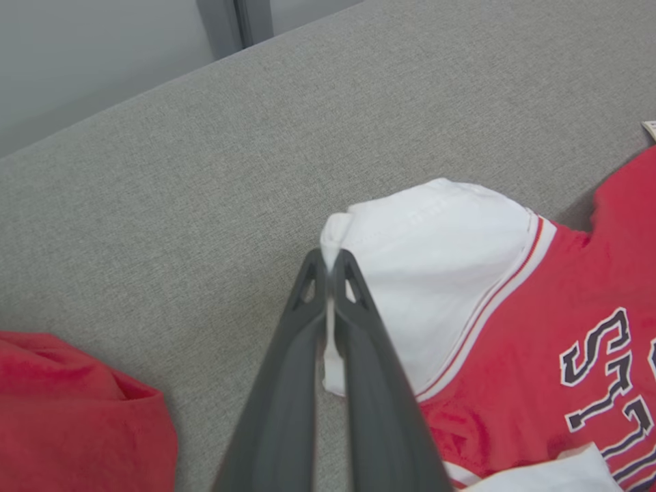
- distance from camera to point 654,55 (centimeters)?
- 29.4 cm
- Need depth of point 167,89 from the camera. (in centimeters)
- 27.6 cm
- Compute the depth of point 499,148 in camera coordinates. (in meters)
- 0.253 m
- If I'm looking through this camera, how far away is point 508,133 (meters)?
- 0.258 m
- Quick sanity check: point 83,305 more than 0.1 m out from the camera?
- yes
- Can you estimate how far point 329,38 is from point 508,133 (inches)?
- 6.9 in
